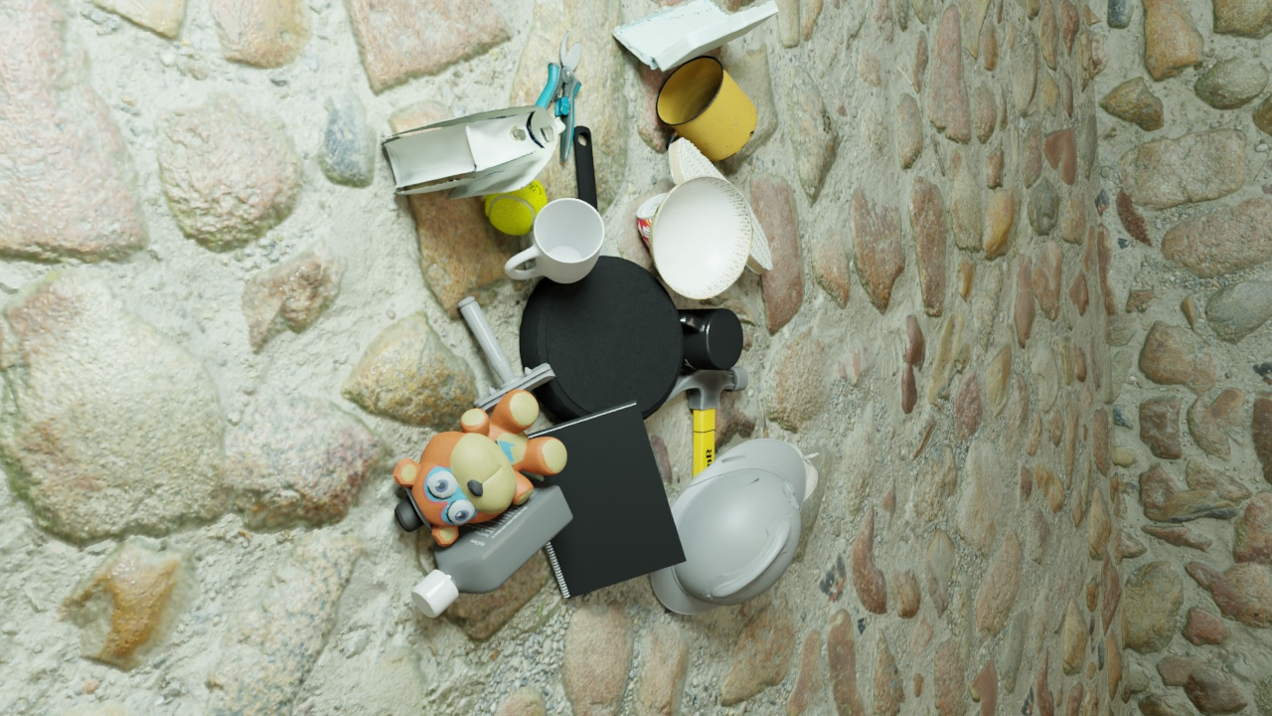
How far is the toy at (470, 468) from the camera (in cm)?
90.9
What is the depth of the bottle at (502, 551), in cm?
93.0
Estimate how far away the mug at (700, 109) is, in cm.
116.7
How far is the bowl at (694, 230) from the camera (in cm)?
107.9
